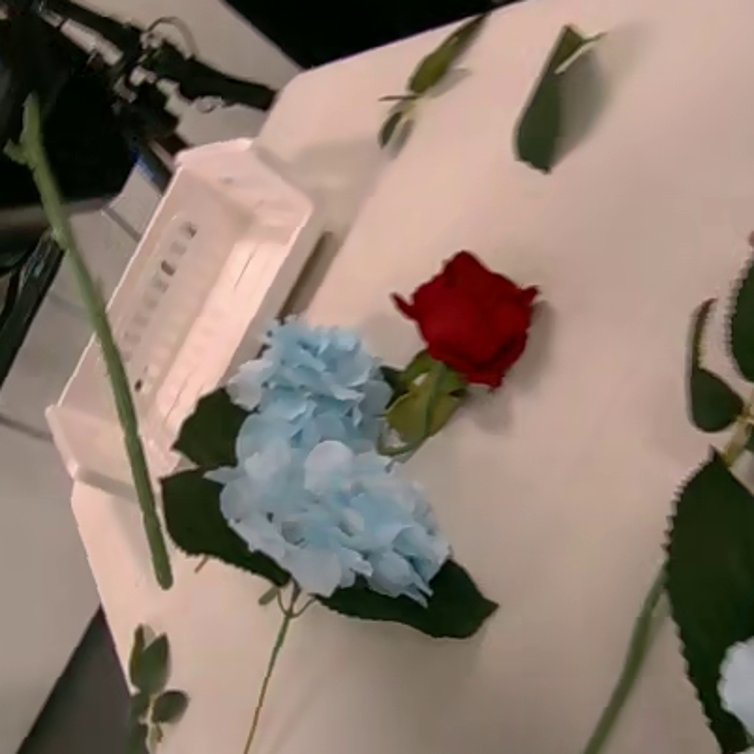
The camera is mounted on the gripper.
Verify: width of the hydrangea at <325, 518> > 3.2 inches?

yes

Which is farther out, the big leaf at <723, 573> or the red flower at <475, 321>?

Between the big leaf at <723, 573> and the red flower at <475, 321>, the more distant from the lens is the red flower.

